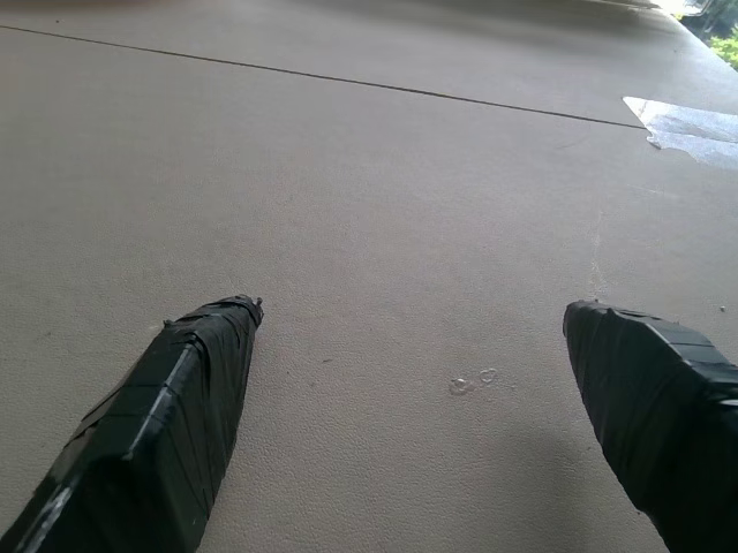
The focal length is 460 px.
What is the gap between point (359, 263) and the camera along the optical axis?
0.136m

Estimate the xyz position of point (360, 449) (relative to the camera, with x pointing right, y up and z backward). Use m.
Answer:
(-0.001, -0.037, -0.096)

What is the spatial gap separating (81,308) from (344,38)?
8.30 inches

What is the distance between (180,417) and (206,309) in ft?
0.101

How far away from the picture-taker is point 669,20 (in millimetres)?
380

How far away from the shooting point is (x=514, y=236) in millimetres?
157

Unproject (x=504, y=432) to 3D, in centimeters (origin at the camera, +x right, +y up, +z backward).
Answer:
(3.2, -3.6, -10.3)

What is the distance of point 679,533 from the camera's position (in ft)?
0.212

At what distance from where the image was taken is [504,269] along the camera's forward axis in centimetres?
14.4

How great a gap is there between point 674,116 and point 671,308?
0.536 feet

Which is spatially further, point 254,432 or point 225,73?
point 225,73

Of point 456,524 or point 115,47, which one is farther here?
point 115,47

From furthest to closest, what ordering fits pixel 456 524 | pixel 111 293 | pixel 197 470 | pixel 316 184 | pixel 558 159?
pixel 558 159 → pixel 316 184 → pixel 111 293 → pixel 456 524 → pixel 197 470

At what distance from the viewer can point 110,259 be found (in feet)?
0.402

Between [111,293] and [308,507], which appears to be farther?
[111,293]

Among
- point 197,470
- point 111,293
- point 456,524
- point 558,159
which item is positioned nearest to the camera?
point 197,470

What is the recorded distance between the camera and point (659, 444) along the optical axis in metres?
0.068

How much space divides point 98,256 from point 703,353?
135mm

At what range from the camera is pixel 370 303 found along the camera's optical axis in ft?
0.411

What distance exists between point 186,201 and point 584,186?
0.508ft

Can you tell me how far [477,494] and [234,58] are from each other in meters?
0.216

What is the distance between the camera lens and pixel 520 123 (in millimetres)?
217

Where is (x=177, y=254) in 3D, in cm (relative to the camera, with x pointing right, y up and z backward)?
(-5.2, 0.6, -12.7)
